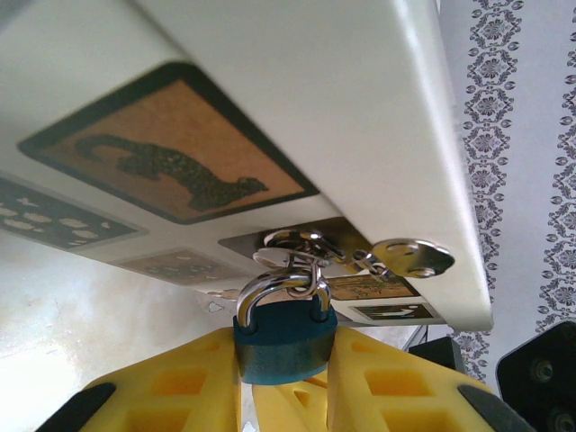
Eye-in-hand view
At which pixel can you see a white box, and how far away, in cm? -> (314, 81), 4.1 cm
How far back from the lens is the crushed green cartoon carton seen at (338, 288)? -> no crushed green cartoon carton visible
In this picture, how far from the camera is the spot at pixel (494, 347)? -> around 60.9 cm
